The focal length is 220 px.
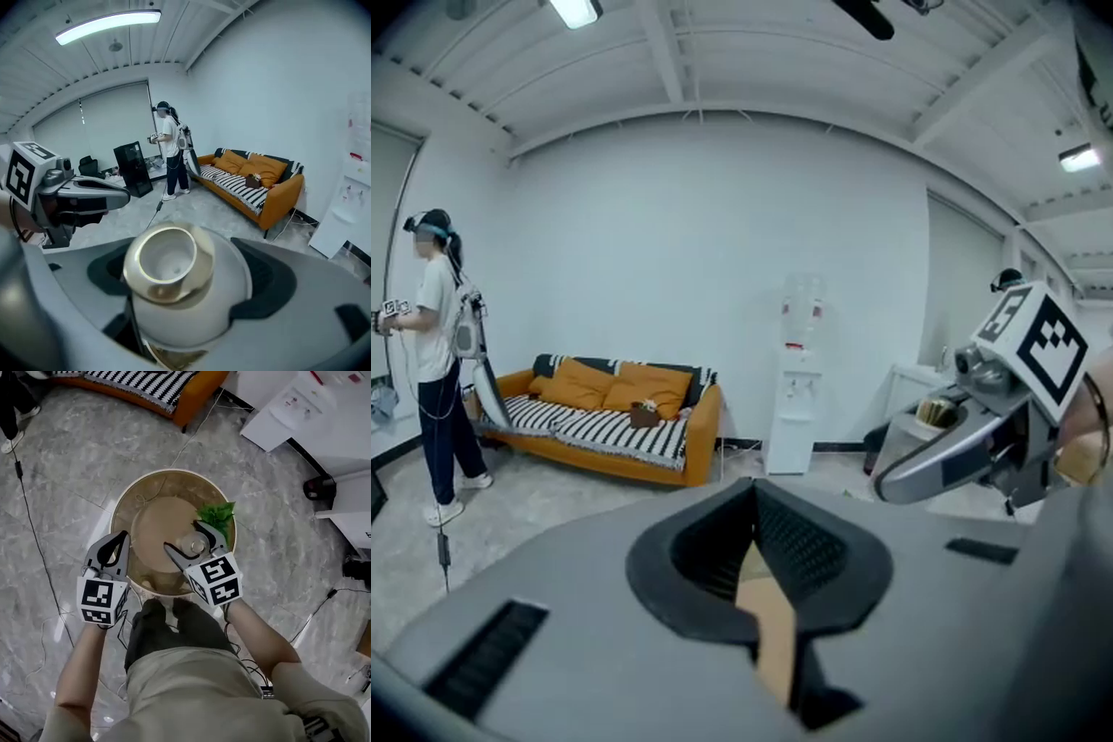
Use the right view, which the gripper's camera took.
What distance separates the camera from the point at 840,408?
1712 mm

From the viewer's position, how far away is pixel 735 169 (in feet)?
4.33

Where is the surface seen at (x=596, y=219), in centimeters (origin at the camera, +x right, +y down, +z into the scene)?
(-119.9, -123.0, 140.1)

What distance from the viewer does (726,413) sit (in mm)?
1732

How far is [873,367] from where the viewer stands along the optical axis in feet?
5.36

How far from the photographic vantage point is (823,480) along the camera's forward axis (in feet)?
4.76

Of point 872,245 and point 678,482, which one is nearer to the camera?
point 678,482

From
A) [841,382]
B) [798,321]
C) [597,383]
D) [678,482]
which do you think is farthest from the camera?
[841,382]

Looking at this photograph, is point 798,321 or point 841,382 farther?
point 841,382

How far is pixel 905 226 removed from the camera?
4.502 feet

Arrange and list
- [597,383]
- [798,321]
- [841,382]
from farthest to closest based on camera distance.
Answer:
1. [841,382]
2. [597,383]
3. [798,321]

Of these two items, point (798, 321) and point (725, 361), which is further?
point (725, 361)

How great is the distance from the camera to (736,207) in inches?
54.82

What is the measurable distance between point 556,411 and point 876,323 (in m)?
2.42

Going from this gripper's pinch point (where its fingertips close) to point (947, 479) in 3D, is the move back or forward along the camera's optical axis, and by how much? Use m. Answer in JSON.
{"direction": "back", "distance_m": 0.020}

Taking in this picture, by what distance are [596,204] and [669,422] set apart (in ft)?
6.06

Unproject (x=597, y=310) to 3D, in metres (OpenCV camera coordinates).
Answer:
(-1.159, -0.480, 1.563)

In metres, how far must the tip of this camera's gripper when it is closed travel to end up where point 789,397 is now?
1.29

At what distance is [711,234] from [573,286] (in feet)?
3.98

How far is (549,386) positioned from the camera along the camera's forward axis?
1381 mm

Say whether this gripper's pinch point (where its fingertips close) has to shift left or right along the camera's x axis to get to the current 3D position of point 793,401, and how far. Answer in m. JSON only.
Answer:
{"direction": "right", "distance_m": 0.315}

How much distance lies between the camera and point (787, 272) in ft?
4.90

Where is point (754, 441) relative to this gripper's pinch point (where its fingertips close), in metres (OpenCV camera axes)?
(0.087, 0.539, 1.679)

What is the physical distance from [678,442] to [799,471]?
913mm

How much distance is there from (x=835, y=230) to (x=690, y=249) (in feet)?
3.60

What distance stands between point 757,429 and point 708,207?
1766 millimetres

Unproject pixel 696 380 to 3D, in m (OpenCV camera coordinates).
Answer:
(-0.333, 0.069, 1.578)
